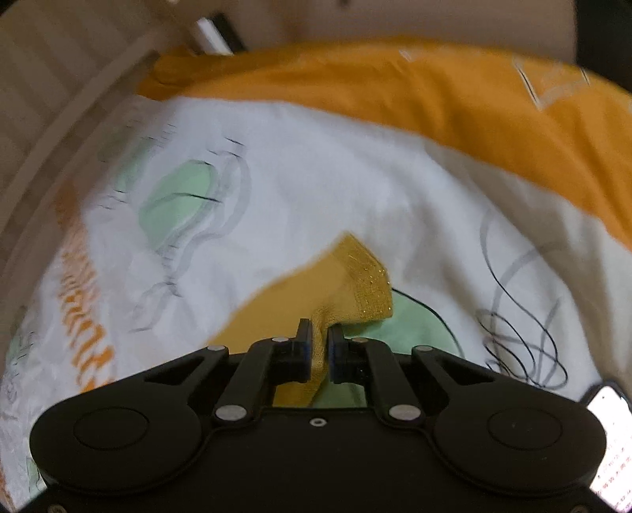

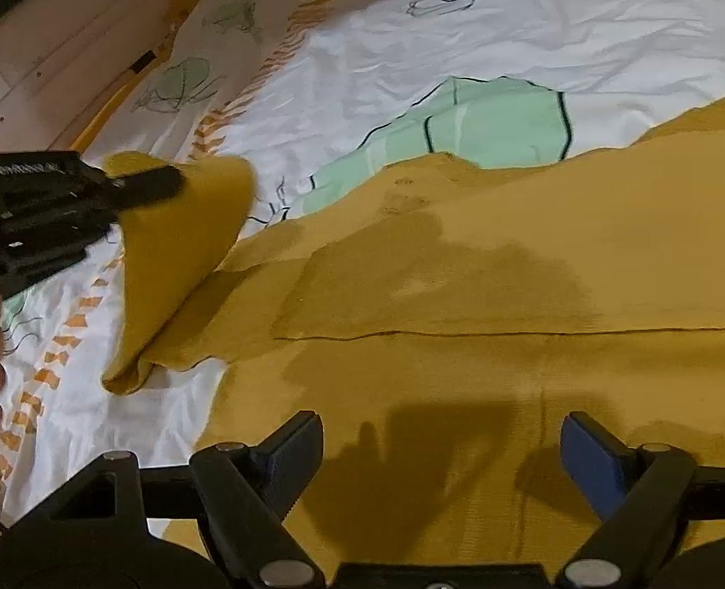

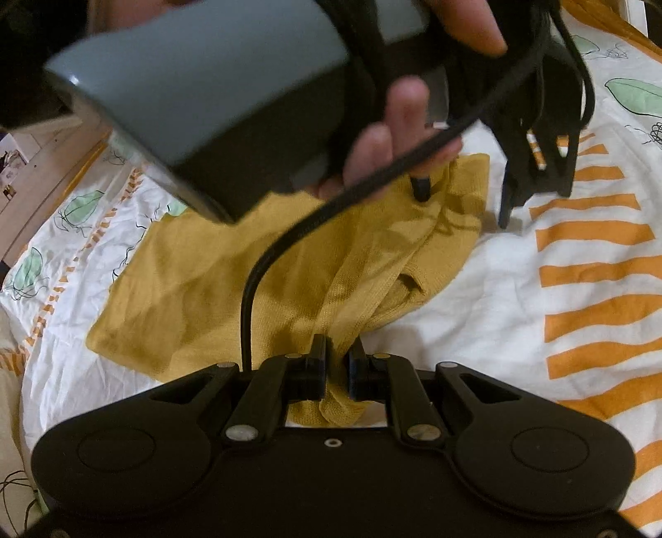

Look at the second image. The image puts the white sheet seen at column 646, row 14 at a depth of 31 cm.
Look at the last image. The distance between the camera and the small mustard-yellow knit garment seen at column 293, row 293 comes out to 19 cm.
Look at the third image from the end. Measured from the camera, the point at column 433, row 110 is 16 cm away.
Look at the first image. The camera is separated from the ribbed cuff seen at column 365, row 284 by 15 cm.
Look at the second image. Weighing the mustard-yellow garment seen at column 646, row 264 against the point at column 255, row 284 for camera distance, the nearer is the mustard-yellow garment seen at column 646, row 264.
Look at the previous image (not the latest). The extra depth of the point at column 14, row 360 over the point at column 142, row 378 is 19 cm.
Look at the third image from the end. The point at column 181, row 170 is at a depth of 28 cm.
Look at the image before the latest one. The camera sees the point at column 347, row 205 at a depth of 36 cm.
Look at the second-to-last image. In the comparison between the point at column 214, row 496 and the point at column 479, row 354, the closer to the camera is the point at column 214, row 496.
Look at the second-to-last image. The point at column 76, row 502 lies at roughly 8 cm from the camera.
